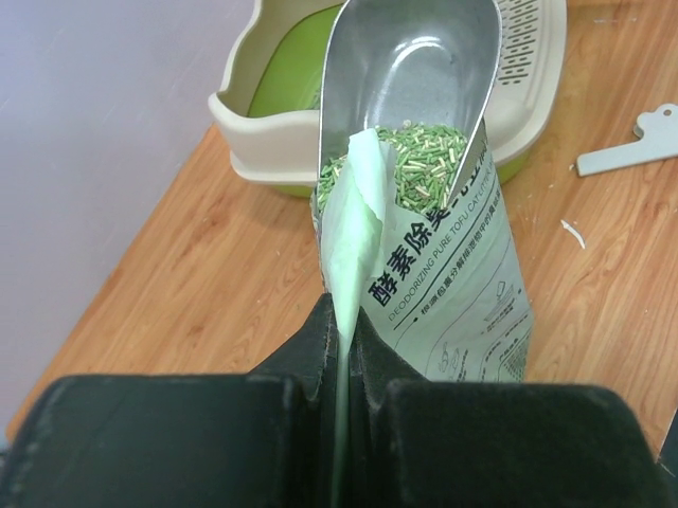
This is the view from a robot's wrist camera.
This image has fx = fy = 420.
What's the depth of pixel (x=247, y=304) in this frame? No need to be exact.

The camera is 20 inches from pixel (x=247, y=304).

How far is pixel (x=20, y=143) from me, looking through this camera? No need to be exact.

Estimated at 21 inches.

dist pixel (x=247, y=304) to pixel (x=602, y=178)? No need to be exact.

The distance is about 16 inches.

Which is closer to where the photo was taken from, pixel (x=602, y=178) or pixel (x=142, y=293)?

Pixel (x=602, y=178) is closer to the camera.

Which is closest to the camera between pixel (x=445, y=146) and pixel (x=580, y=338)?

Pixel (x=445, y=146) is closer to the camera.

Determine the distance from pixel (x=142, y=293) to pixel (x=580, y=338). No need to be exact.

About 22 inches apart.

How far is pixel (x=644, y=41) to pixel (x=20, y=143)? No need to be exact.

That's roughly 29 inches.

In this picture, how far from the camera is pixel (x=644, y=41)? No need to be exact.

Around 16 inches.

